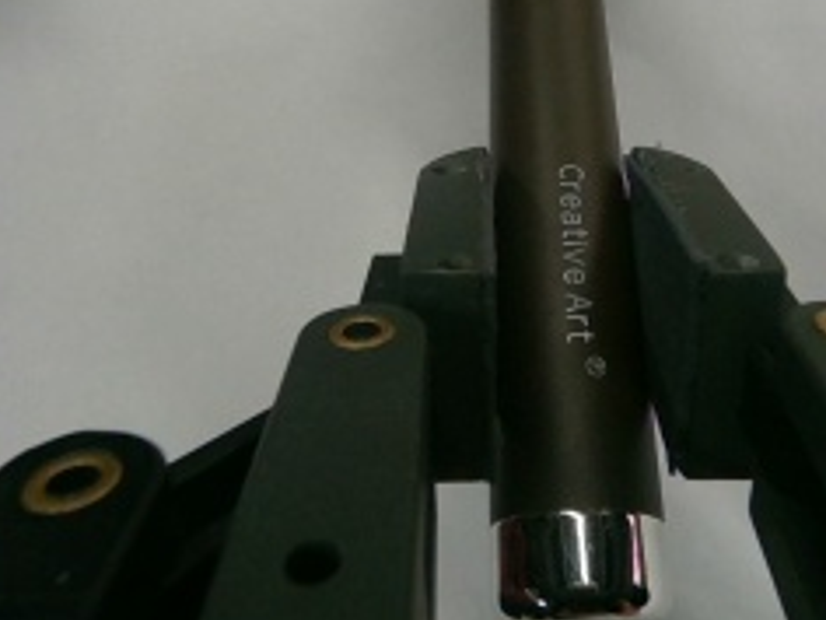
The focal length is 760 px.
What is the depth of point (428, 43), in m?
0.220
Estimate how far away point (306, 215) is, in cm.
19.7
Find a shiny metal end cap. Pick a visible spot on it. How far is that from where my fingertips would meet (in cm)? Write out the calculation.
Where the fingertips would meet: pixel (566, 275), depth ≈ 11.2 cm
Shiny metal end cap: pixel (575, 555), depth ≈ 7.3 cm
Forward = object depth − fingertip depth = 7.3 − 11.2 = -3.9 cm
Right of the fingertips ≈ -0.2 cm
Down from the fingertips ≈ 2.5 cm
Distance = √(forward² + right² + down²) = √((-3.9)² + (-0.2)² + 2.5²) = 4.6 cm
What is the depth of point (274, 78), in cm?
22.7
